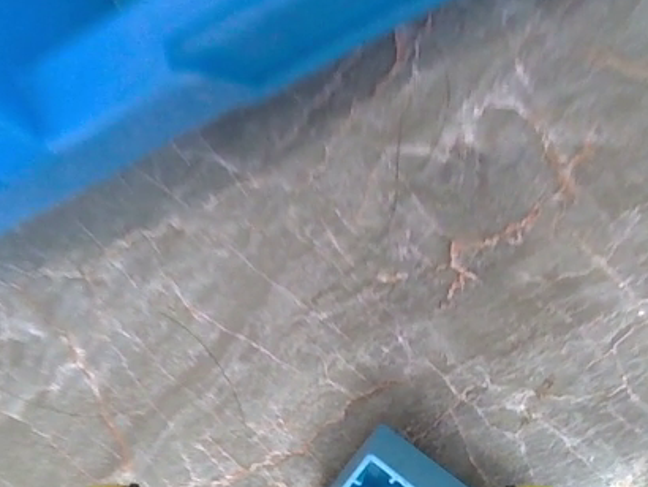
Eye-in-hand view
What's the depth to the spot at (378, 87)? 14.9 cm
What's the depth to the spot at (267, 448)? 16.3 cm
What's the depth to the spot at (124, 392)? 17.2 cm
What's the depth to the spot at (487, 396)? 14.9 cm
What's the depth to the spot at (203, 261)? 16.3 cm
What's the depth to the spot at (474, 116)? 14.5 cm
